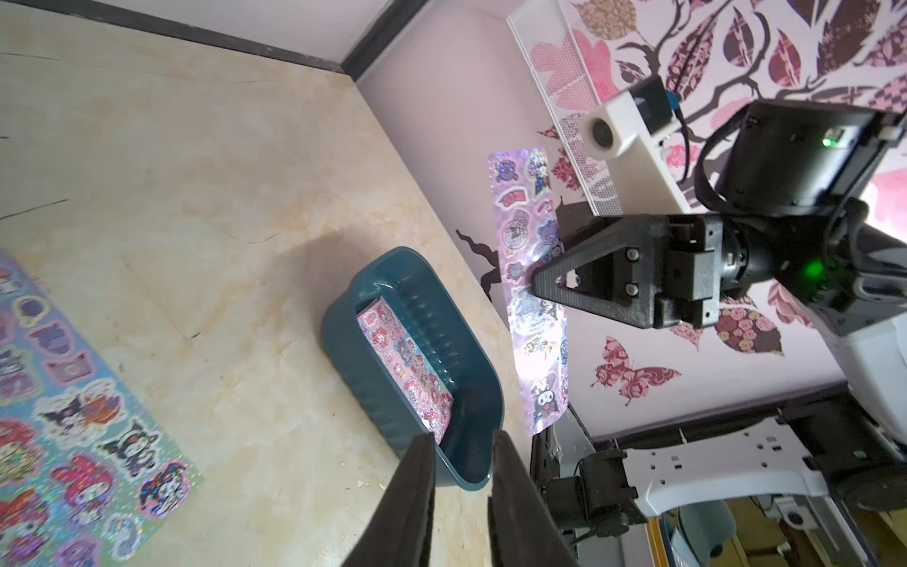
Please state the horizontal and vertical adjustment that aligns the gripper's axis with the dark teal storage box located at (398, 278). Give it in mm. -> The gripper should go 76 mm to the left and 106 mm down.
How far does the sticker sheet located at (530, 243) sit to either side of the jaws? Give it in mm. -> About 47 mm to the right.
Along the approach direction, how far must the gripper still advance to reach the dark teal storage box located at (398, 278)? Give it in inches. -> Still 12.0 in.
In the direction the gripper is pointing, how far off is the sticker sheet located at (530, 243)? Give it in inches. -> Still 4.9 in.
